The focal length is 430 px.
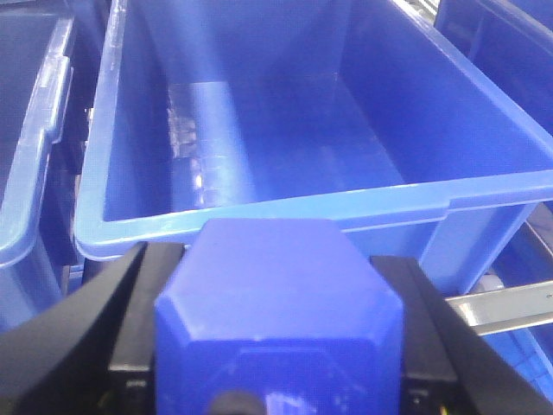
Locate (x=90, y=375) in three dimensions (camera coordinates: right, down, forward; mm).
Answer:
(-30, 32, 73)

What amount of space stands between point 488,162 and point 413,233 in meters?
0.133

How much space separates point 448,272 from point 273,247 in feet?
1.094

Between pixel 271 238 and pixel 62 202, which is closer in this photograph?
pixel 271 238

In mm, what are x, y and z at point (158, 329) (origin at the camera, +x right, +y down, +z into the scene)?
(-18, 23, 70)

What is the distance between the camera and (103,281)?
0.297ft

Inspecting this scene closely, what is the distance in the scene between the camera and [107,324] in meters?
0.081

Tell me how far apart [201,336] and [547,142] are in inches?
14.19

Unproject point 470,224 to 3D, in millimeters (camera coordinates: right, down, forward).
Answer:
(156, 28, 330)

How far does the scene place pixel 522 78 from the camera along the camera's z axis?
516 millimetres

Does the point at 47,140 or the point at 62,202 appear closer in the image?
the point at 47,140

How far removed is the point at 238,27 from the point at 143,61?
0.166m

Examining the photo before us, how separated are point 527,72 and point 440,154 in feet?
0.537

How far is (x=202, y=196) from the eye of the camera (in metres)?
0.513

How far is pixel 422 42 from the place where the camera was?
0.474 metres

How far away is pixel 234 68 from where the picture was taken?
68.8 centimetres

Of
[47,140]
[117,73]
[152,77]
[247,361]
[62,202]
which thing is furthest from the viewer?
[152,77]

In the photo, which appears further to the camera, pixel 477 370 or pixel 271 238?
pixel 271 238

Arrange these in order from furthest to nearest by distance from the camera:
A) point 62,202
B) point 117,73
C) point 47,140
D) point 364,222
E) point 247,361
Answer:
point 117,73, point 62,202, point 47,140, point 364,222, point 247,361

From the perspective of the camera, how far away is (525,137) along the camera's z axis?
0.348 m

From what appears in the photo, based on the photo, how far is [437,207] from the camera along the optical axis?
284 mm

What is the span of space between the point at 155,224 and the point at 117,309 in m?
0.180

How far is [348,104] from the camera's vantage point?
26.28 inches
